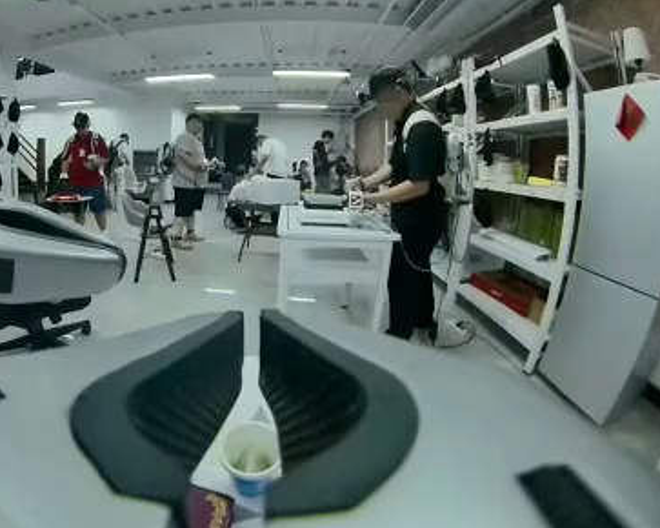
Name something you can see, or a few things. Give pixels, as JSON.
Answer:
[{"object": "cup", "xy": [251, 454]}]

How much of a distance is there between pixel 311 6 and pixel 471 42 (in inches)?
72.63

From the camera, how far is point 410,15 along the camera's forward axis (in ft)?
7.64

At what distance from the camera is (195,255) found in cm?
290.9

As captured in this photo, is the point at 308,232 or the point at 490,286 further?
the point at 490,286

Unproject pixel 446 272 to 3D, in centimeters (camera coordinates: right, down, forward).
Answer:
(107.0, 10.5, 263.0)

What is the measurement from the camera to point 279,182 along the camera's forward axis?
272.9 cm

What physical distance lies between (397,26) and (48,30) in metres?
4.60

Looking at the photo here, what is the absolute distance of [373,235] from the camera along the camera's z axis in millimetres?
1390

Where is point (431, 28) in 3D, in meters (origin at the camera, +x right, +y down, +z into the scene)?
(1.255, -2.327, 2.234)

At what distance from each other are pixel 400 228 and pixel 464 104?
4.569 ft

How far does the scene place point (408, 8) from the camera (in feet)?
7.36

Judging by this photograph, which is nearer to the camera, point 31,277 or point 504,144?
point 31,277

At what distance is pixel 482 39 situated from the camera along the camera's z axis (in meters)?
2.21

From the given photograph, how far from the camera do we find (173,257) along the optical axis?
2767mm

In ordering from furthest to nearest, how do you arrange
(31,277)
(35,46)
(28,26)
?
(35,46) > (28,26) > (31,277)

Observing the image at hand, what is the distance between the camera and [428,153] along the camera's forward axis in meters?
1.27

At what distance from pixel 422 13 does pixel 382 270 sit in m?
2.57
